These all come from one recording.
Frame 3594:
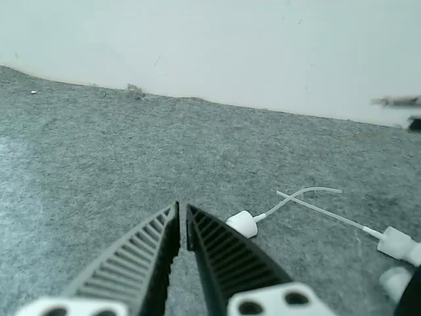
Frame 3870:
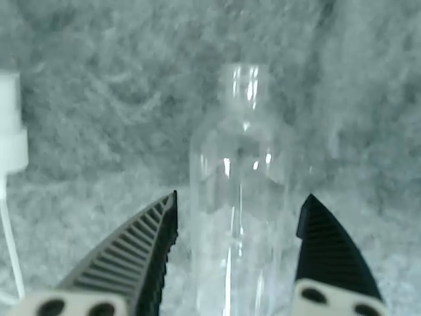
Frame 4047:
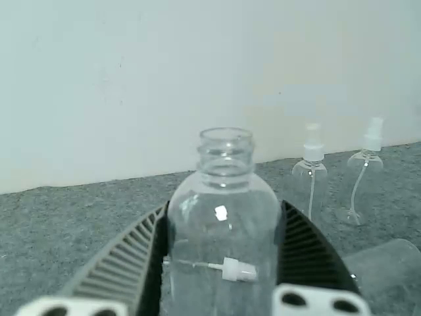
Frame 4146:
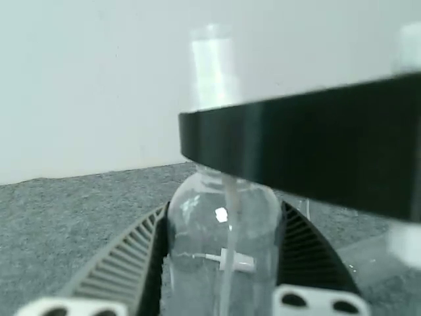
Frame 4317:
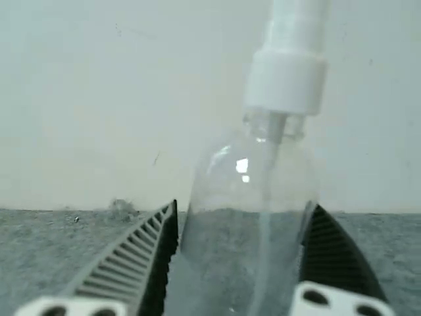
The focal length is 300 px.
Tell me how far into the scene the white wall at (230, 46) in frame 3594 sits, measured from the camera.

17.0 inches

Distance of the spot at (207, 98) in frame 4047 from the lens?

19.0 inches

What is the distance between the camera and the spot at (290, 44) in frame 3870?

4.4 inches

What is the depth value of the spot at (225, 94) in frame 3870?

4.6 inches

